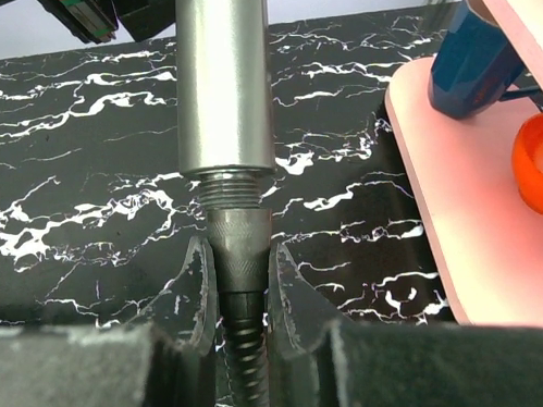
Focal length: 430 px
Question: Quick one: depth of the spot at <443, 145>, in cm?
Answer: I'd estimate 44.0 cm.

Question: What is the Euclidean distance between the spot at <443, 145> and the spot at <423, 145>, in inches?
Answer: Roughly 0.8 in in a straight line.

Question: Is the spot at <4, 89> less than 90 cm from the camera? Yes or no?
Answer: Yes.

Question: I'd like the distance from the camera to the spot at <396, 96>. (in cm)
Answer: Looks like 47.5 cm.

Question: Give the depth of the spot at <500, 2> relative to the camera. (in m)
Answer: 0.293 m or so.

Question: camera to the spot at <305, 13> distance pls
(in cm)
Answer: That's 62.1 cm.

